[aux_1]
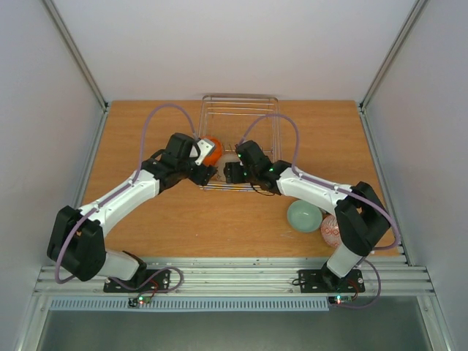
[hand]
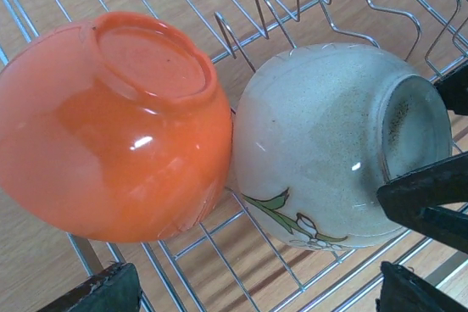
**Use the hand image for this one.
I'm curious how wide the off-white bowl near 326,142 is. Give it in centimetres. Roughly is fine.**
10

